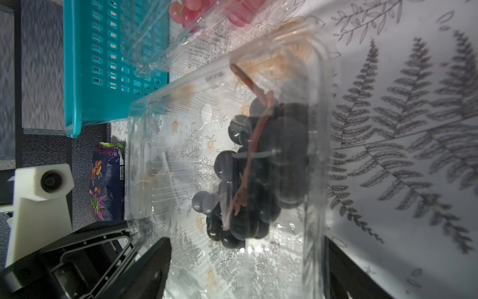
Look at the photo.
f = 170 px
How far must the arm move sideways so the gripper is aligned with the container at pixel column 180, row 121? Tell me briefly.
8.8 centimeters left.
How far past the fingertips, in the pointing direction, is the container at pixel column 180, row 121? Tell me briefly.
16.6 centimeters along the approach axis.
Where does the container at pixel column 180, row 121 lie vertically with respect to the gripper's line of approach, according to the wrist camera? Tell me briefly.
Looks like 1.6 centimeters up.
